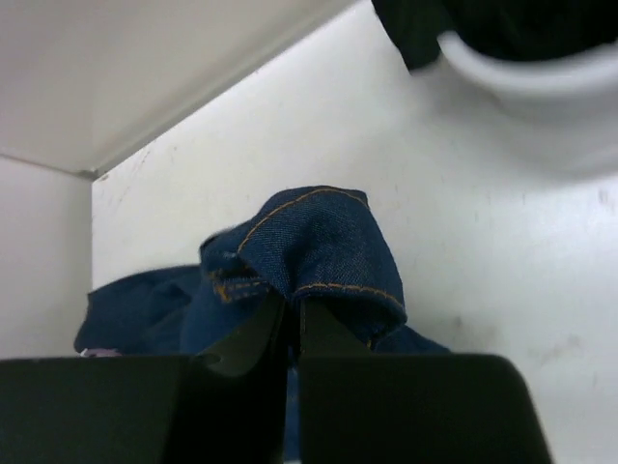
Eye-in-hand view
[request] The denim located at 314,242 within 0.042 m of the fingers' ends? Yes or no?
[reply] Yes
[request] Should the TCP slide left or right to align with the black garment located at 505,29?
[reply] Right
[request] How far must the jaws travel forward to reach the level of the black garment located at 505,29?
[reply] ~0.187 m
